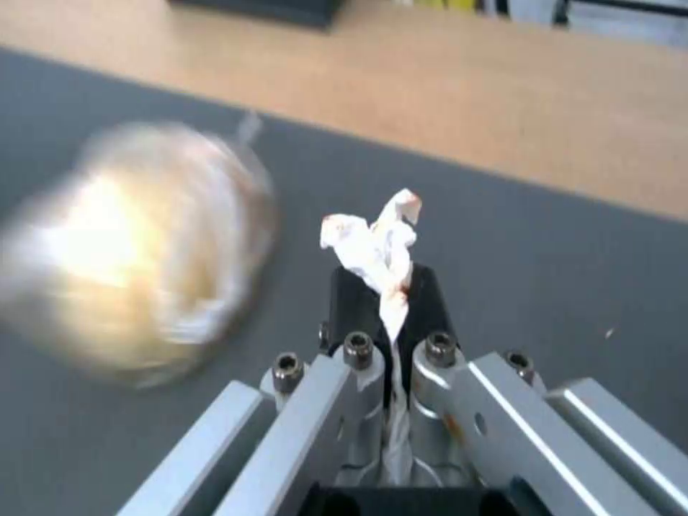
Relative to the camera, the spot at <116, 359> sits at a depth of 0.138 m.
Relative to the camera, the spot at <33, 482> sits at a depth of 0.119 m.
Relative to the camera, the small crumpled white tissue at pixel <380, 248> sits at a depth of 0.121 m.
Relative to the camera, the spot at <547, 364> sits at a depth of 0.152 m.
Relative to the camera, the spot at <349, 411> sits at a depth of 0.083 m.
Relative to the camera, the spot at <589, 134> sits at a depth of 0.252 m.
